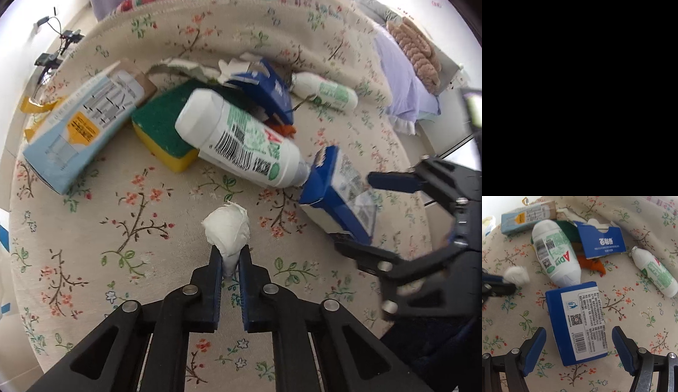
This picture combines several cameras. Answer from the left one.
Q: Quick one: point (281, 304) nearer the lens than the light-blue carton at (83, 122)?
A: Yes.
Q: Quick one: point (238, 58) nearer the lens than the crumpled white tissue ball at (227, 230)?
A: No.
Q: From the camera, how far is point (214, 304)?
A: Roughly 0.072 m.
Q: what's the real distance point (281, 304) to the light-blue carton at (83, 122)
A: Approximately 0.168 m.
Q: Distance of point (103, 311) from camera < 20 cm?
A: Yes.
